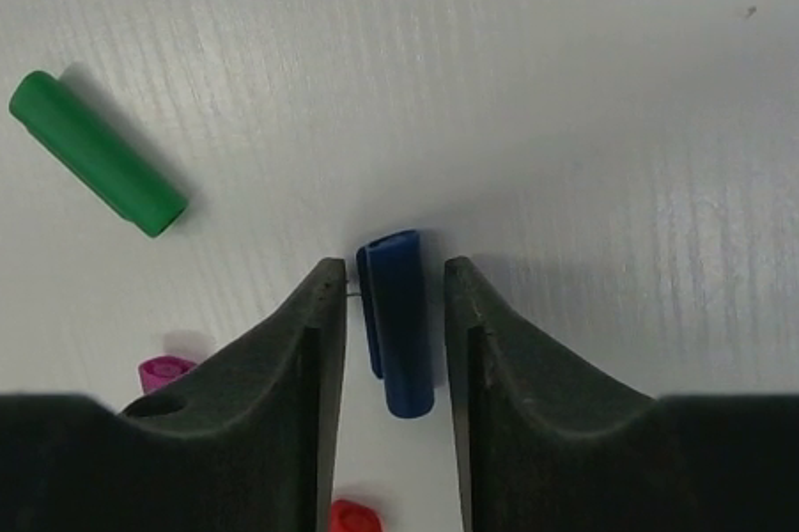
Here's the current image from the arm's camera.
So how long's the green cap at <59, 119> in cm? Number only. 4.2
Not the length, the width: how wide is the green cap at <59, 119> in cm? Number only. 1.2
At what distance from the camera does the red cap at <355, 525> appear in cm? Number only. 16.5
